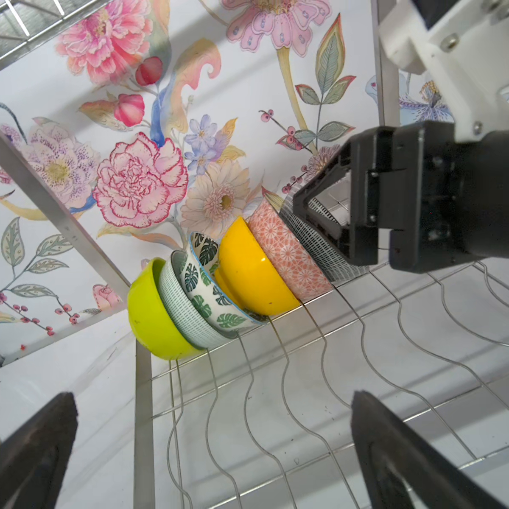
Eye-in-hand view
To center on the coral-patterned bowl at (307,281), the arm must translate right.
Measured left/right from the fingertips, the lime-yellow bowl at (157,333) sits 5.2 centimetres to the left.
In this image, the depth of the lime-yellow bowl at (157,333) is roughly 27.8 centimetres.
To be level with the coral-patterned bowl at (307,281), the gripper must still advance 16.4 centimetres.
